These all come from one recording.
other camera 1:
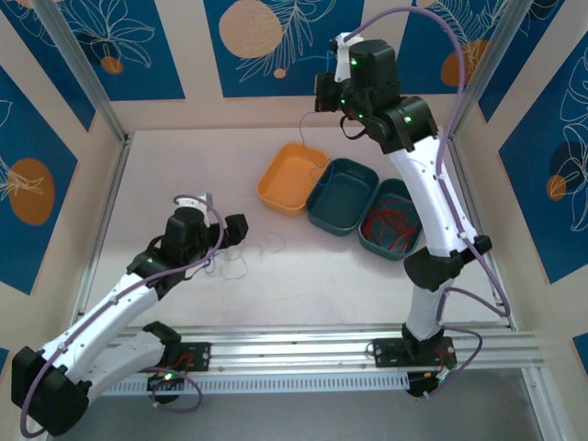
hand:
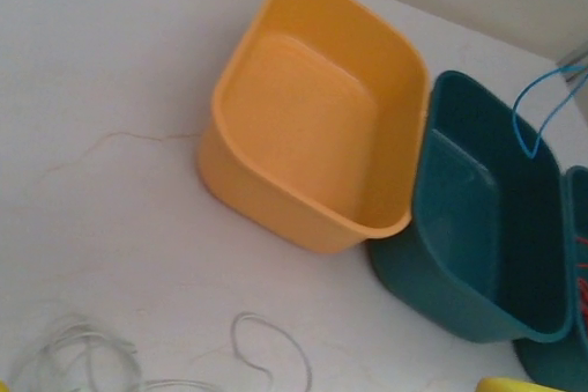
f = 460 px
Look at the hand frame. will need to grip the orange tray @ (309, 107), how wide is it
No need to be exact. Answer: 6 in.
